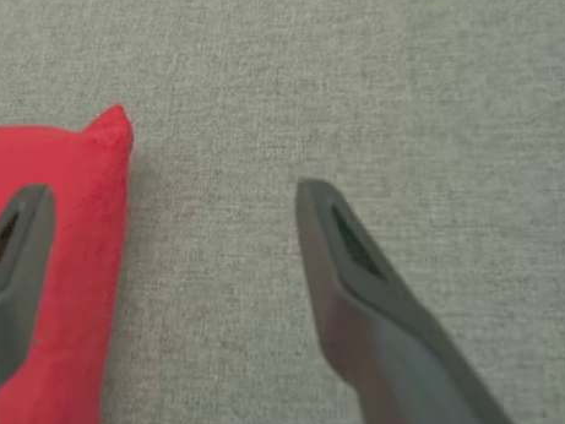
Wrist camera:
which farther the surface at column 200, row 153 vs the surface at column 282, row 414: the surface at column 200, row 153
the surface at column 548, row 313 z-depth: 161 millimetres
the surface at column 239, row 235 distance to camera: 178 millimetres
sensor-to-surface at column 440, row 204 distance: 177 millimetres
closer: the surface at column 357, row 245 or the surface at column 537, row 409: the surface at column 357, row 245
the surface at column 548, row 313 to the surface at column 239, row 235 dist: 77 millimetres
